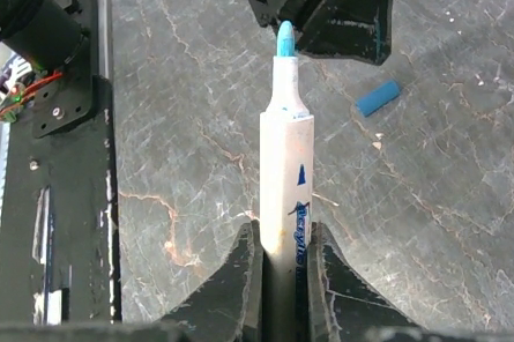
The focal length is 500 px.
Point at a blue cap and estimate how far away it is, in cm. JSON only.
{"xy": [377, 99], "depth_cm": 34.7}
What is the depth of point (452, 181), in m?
0.305
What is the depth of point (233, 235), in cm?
34.7
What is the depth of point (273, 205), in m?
0.116
